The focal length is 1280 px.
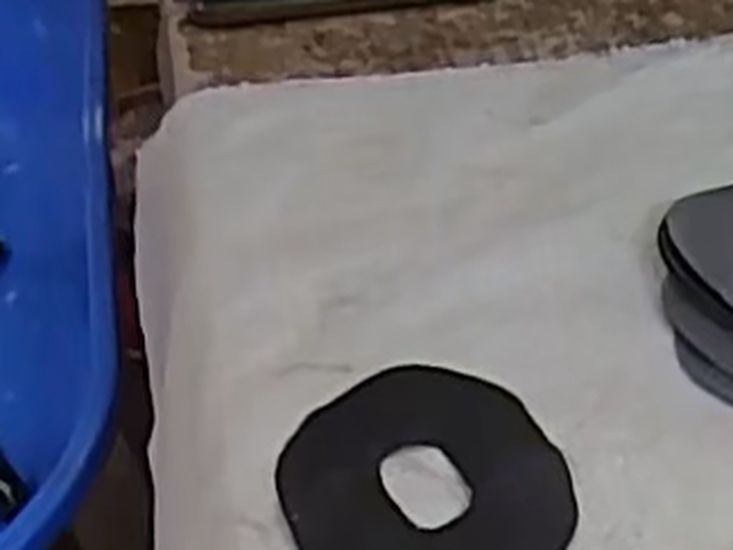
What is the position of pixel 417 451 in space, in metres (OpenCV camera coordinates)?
(0.015, 0.051, 0.371)

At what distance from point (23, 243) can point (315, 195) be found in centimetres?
43.9

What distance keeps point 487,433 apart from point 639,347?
6.2 centimetres

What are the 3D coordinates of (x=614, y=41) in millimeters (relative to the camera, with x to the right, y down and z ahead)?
(106, -100, 544)

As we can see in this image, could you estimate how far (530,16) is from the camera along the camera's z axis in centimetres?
55.3

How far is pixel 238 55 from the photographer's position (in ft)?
1.768

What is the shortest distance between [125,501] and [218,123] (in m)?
0.750

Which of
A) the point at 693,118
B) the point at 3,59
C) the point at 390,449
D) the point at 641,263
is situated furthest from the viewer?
the point at 3,59

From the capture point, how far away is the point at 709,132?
1.571ft

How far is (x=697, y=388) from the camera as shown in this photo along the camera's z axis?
1.273ft

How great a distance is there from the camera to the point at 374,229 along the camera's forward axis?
1.438ft

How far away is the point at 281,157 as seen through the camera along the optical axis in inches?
18.69

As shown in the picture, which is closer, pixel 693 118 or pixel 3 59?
pixel 693 118

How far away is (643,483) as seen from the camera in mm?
366

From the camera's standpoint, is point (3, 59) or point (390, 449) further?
point (3, 59)

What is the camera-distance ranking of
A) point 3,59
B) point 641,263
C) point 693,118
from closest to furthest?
point 641,263, point 693,118, point 3,59

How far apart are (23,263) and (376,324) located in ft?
1.591

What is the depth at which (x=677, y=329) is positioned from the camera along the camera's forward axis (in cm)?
40.5

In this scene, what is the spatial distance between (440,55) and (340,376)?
0.620 feet

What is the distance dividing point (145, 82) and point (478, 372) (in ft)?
2.844

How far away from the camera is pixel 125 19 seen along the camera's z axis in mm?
1266

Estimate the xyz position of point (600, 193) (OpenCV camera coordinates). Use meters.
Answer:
(0.085, -0.030, 0.462)

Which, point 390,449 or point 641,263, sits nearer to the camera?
point 390,449
